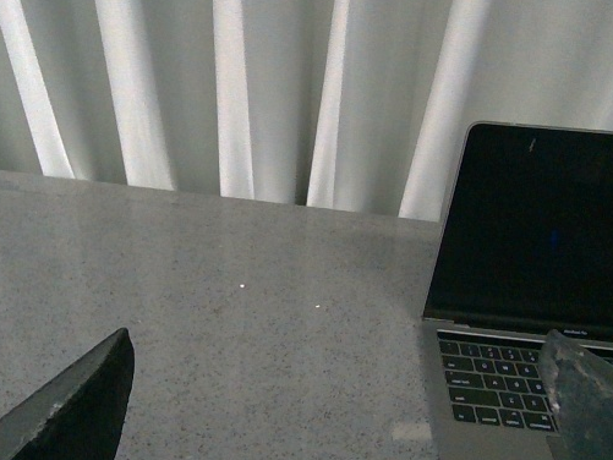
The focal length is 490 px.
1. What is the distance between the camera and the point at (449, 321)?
Approx. 0.492 m.
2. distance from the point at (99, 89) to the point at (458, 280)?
Approx. 0.541 m.
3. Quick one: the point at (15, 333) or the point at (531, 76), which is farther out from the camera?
The point at (531, 76).
